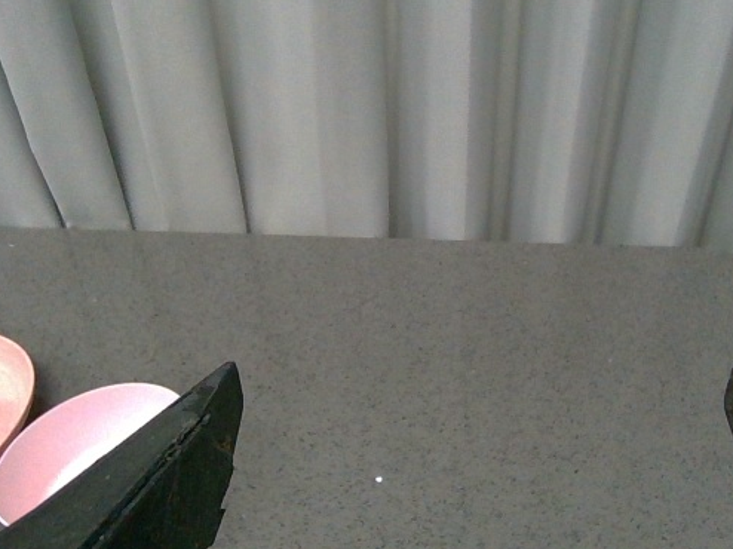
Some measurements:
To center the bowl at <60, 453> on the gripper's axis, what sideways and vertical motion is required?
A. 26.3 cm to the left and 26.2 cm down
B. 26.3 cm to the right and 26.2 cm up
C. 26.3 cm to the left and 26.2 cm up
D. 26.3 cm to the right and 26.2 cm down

A

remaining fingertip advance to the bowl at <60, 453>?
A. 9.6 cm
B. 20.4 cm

B

